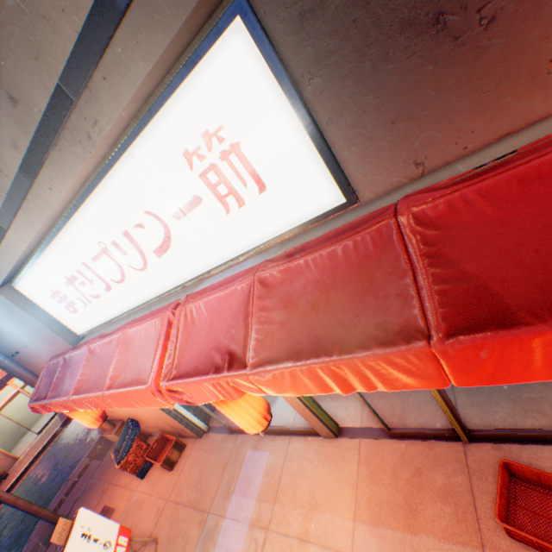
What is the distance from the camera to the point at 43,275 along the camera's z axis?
4539 millimetres

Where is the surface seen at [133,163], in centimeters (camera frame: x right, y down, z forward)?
(-136, -107, 262)

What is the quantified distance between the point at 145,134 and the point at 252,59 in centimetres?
115

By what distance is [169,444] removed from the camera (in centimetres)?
758

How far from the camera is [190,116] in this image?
218 cm

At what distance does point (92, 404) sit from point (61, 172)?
132 inches

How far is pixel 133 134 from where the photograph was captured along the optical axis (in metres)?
2.43

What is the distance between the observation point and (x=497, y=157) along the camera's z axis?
1.63 metres

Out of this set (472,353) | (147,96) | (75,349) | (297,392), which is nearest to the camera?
(472,353)

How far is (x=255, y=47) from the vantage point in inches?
70.1

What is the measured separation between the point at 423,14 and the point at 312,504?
19.1 feet

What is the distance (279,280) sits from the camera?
2.33 metres

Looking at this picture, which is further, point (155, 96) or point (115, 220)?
point (115, 220)

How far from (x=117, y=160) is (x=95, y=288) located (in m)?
2.48

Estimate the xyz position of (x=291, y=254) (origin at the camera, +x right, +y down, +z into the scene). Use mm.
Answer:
(141, -194, 2436)

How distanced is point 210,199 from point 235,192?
30 centimetres

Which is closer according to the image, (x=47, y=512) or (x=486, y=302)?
(x=486, y=302)

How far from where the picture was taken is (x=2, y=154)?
8.98 feet

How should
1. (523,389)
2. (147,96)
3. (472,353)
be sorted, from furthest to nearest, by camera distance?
(523,389) > (147,96) > (472,353)

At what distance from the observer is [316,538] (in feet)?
13.1

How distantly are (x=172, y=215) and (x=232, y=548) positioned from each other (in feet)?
17.9

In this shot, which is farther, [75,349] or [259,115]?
[75,349]

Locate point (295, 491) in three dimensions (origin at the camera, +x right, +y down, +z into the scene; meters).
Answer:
(0.33, 3.65, 4.68)
